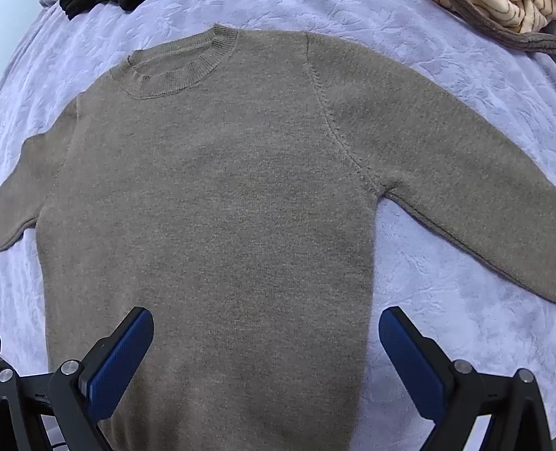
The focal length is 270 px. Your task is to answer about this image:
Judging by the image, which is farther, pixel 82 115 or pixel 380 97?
pixel 82 115

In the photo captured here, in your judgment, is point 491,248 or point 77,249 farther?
point 77,249

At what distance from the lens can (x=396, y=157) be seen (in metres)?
0.204

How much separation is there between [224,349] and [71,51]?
599 millimetres

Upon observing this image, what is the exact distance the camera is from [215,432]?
0.176m

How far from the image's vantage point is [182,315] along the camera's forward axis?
0.209 metres

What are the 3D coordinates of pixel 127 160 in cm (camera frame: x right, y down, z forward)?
(-15.7, -7.1, 24.6)

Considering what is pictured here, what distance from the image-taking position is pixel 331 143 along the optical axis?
8.28 inches

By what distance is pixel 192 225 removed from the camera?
0.223 m

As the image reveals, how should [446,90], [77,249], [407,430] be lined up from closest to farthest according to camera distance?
1. [407,430]
2. [446,90]
3. [77,249]

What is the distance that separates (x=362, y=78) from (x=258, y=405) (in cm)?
29.9

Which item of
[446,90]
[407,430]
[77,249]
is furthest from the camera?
[77,249]

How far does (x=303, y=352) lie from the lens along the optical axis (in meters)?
0.187

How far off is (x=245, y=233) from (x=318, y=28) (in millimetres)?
248

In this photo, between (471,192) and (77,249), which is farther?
(77,249)

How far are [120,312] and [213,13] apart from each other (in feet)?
1.262

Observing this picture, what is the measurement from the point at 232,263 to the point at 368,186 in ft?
0.403

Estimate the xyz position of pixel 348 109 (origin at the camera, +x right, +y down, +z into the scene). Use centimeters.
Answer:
(6.1, -10.1, 21.2)

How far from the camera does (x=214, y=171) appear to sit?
22.5 centimetres

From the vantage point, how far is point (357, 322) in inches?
7.28

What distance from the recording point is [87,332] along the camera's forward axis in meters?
0.225

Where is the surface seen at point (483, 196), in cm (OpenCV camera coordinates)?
(18.1, -2.7, 18.5)

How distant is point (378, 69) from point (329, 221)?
6.25 inches
